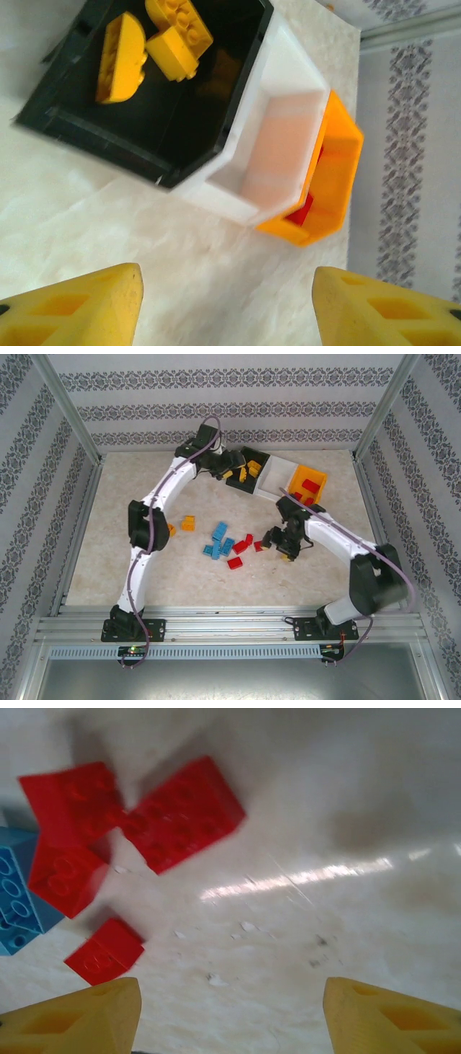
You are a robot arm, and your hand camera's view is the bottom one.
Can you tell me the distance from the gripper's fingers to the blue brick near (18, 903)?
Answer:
Estimated at 16.1 cm.
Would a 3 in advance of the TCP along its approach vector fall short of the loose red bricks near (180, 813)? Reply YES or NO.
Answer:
NO
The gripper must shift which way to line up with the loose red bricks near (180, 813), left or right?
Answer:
Left, as far as I can tell.
